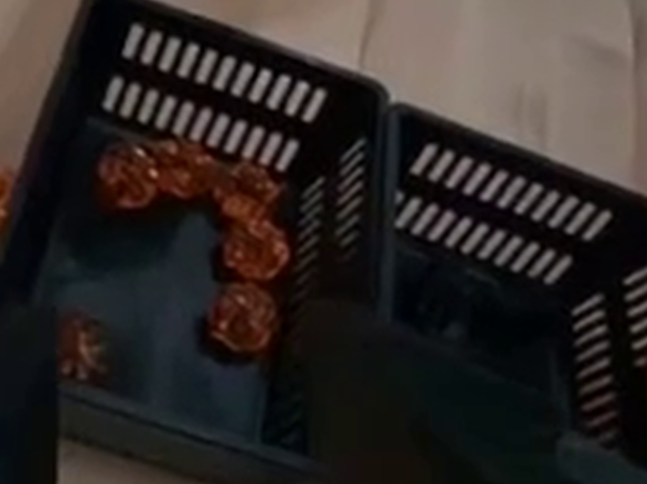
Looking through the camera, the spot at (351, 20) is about 477 mm away.
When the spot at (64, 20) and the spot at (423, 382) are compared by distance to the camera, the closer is the spot at (423, 382).
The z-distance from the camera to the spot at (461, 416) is 81 mm.
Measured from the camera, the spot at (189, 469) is 298 mm away.
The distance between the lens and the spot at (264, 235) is 366 mm.
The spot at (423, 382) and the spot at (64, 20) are 349 mm apart.
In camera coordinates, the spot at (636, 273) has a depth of 388 mm.
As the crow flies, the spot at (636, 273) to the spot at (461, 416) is 322 mm.
